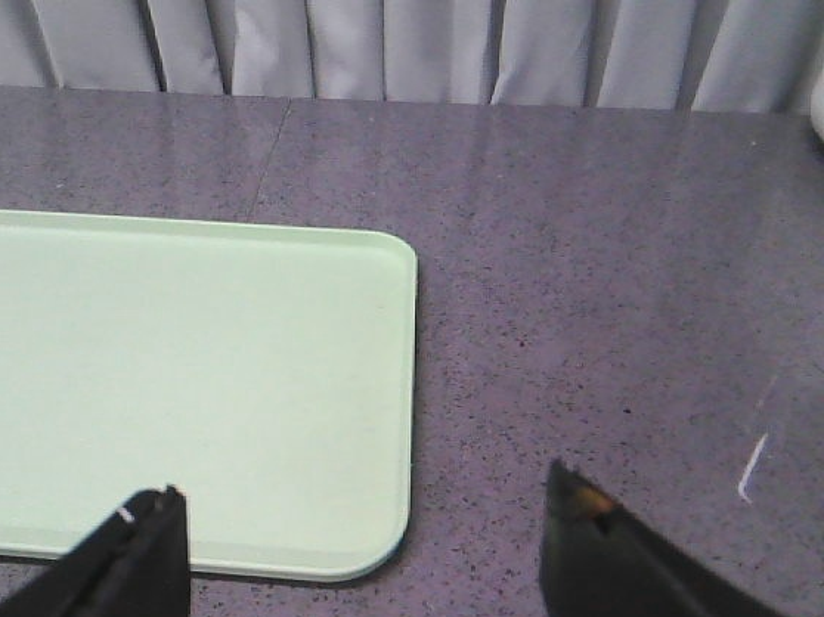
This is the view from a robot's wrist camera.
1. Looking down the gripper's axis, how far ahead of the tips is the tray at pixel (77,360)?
27.4 cm
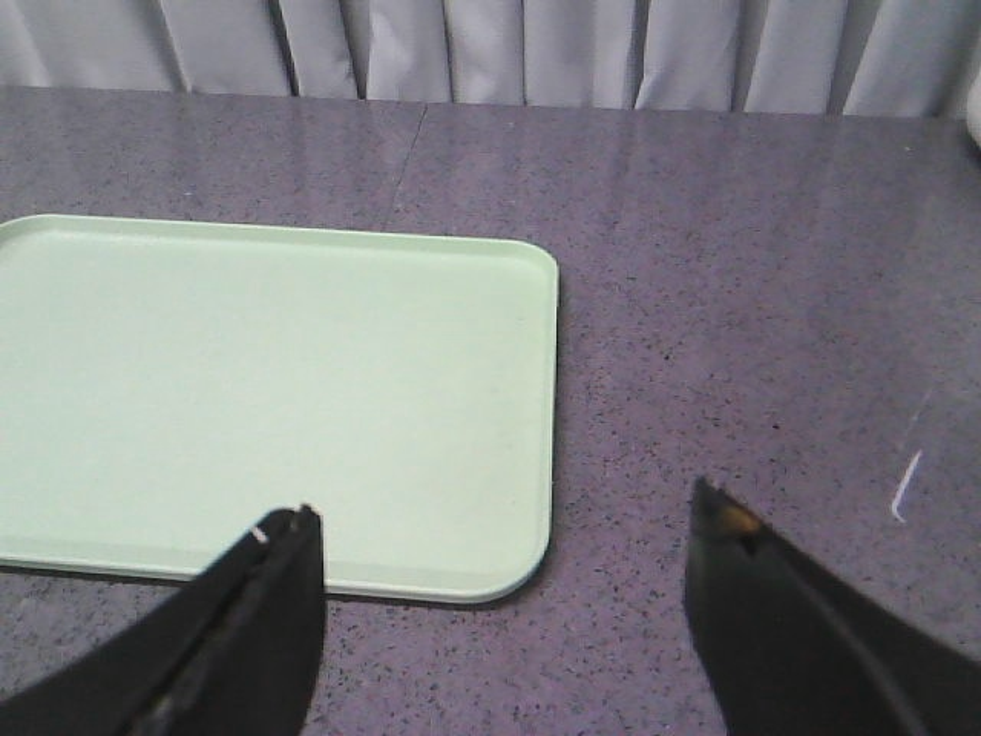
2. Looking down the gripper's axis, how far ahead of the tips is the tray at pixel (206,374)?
27.4 cm
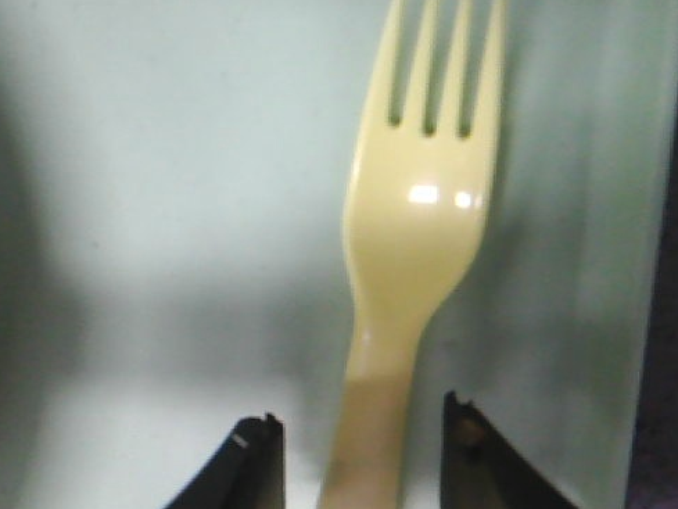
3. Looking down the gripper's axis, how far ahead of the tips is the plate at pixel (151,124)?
3.3 cm
